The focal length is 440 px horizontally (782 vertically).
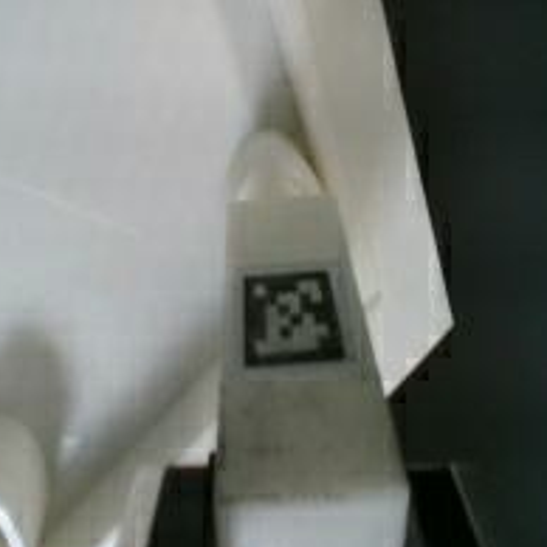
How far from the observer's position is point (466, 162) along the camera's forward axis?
17.6 cm

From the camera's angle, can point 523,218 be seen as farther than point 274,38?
Yes

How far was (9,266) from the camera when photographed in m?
0.154

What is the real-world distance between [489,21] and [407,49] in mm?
33

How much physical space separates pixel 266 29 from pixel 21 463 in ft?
0.396

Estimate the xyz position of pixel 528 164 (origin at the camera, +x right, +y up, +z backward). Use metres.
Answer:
(0.103, 0.025, -0.180)

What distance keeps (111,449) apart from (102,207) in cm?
5.4

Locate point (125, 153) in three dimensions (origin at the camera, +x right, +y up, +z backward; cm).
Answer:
(-5.1, 2.3, -15.3)

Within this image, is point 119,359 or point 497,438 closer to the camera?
point 119,359

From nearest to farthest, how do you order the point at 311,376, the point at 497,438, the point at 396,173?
the point at 311,376
the point at 396,173
the point at 497,438

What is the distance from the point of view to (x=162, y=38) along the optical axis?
0.487ft

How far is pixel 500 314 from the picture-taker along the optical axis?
7.52 inches

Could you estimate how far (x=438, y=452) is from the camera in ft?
0.652

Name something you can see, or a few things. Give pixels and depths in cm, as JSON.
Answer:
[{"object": "leg", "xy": [297, 334], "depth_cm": 8.5}]

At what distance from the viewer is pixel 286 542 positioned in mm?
68

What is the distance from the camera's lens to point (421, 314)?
0.154m

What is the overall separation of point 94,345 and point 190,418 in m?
0.039

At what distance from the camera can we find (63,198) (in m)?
0.153
